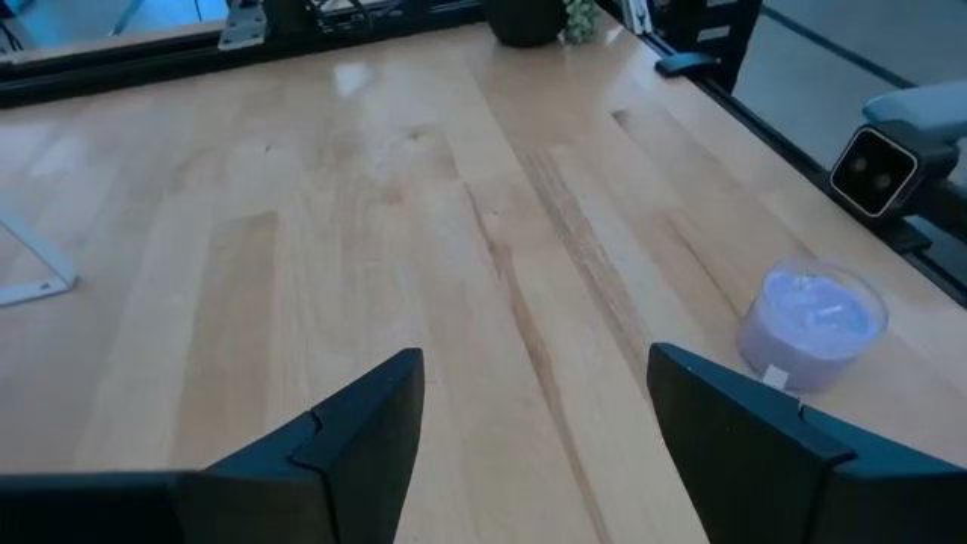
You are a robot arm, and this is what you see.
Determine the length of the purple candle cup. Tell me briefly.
Around 0.070 meters, longest side.

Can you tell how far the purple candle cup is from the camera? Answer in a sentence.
It's 0.222 meters away.

